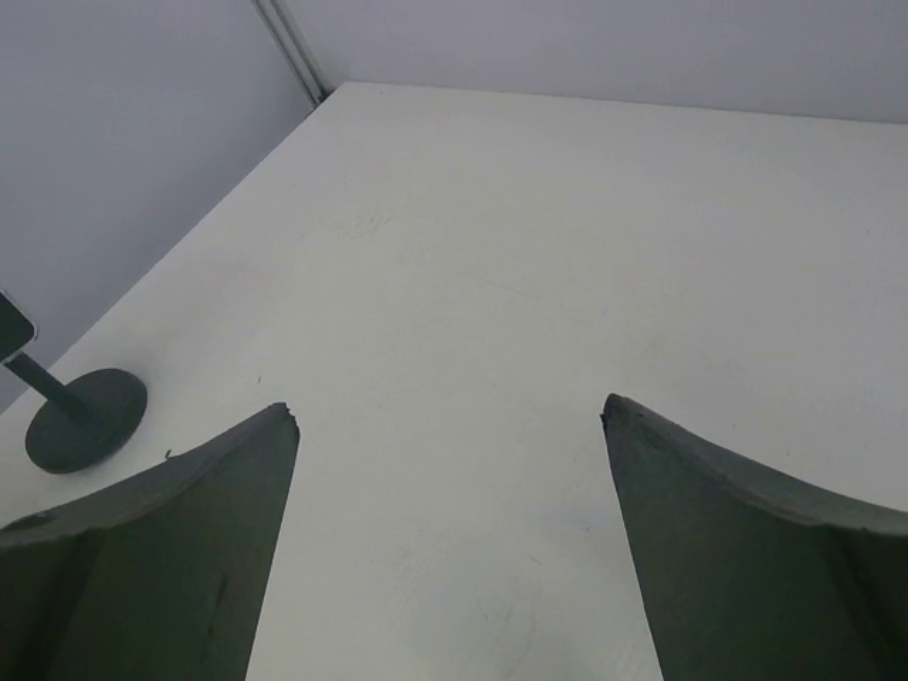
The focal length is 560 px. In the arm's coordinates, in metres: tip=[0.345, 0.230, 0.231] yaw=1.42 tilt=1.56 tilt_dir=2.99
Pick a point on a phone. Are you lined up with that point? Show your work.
Phone: pixel (17, 329)
Going straight down, the gripper lands at: (578, 606)
Offset right in the picture ≈ -0.372 m
Offset up in the picture ≈ 0.190 m
Picture right, in the arm's axes = (cos(yaw), sin(yaw)) = (cos(1.42), sin(1.42)) = (0.150, 0.989)
Picture up, in the arm's axes = (-sin(yaw), cos(yaw)) = (-0.989, 0.150)
Move = offset right · picture right + offset up · picture up = -0.372 · (0.150, 0.989) + 0.190 · (-0.989, 0.150) = (-0.244, -0.339) m
Goal = tip + move = (0.345, 0.230) + (-0.244, -0.339) = (0.101, -0.109) m
Length of the move = √((-0.244)² + (-0.339)²) = 0.418 m
Lined up (within 0.02 m)? 0.418 ≥ 0.02, so no
